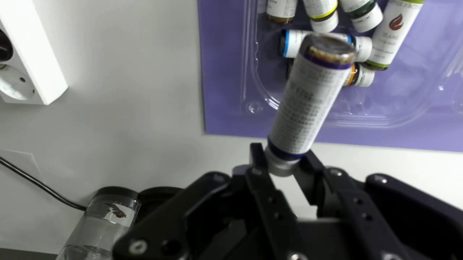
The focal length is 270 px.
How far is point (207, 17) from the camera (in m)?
0.245
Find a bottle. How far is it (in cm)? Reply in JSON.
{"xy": [308, 108], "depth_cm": 12.7}
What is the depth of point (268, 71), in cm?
27.3
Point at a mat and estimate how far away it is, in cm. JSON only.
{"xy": [224, 90], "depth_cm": 29.3}
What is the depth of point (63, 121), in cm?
34.3
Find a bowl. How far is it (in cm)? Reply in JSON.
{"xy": [391, 103], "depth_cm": 28.3}
